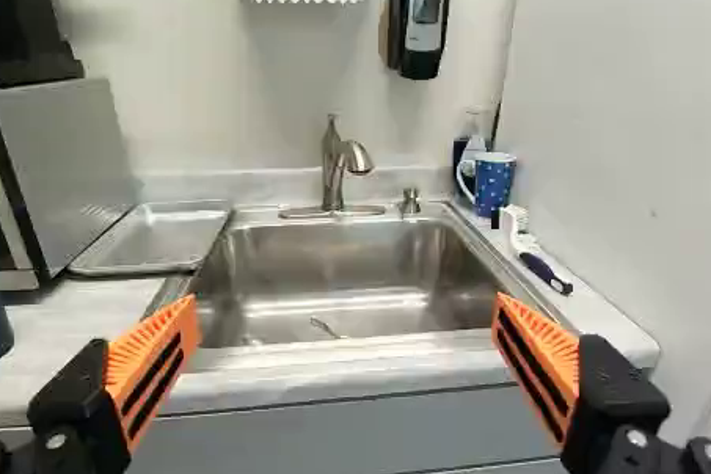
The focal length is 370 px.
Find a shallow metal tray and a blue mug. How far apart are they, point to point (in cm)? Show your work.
Shallow metal tray: pixel (159, 239), depth: about 78.5 cm
Blue mug: pixel (493, 165), depth: about 83.4 cm
Offset in the image plane: about 74.1 cm
Depth offset = 83.4 - 78.5 = 4.9 cm
Total distance = sqrt(offset in the image plane^2 + depth offset^2) = sqrt(74.1^2 + 4.9^2) = 74.3 cm
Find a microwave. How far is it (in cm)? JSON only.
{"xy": [19, 164], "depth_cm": 53.8}
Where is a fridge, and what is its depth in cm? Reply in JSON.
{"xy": [664, 121], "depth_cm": 48.2}
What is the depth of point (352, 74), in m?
0.909
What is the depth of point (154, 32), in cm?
82.9
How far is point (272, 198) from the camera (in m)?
0.976
